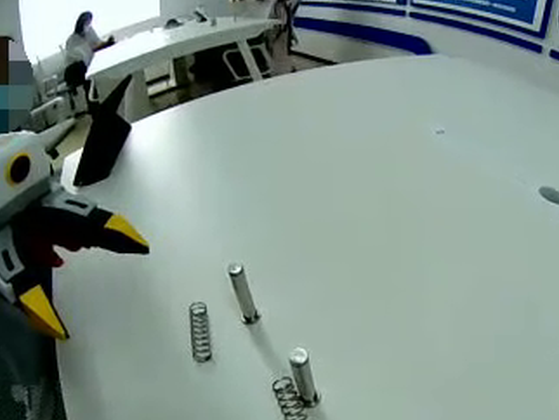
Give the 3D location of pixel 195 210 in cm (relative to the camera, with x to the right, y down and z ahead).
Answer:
(-10.3, -0.2, 44.0)

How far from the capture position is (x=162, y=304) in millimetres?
326

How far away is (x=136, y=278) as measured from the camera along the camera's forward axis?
0.362 m

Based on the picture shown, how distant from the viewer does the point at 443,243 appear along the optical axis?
0.337 m

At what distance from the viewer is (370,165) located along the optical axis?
0.475m

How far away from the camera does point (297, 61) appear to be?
4102 mm

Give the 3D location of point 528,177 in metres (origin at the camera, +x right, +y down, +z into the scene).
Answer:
(0.338, -0.060, 0.426)

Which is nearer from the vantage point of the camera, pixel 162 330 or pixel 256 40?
pixel 162 330

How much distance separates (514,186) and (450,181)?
91 millimetres

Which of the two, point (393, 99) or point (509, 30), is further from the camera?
point (509, 30)

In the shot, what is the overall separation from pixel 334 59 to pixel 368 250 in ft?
12.219

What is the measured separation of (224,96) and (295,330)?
644 mm

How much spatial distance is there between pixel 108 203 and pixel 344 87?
0.523m

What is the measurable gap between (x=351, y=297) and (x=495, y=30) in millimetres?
2430

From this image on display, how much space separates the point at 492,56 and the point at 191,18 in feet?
9.518

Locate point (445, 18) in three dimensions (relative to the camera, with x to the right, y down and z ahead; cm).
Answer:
(106.1, -148.2, 225.1)

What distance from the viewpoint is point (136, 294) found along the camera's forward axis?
0.344m

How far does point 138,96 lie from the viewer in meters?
2.178

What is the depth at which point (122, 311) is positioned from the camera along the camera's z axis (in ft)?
1.078

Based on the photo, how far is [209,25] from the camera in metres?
2.464

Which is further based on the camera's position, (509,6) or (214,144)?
(509,6)

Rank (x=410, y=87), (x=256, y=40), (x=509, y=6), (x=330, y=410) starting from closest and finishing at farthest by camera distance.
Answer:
(x=330, y=410)
(x=410, y=87)
(x=509, y=6)
(x=256, y=40)

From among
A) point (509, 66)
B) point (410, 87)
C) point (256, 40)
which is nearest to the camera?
point (410, 87)
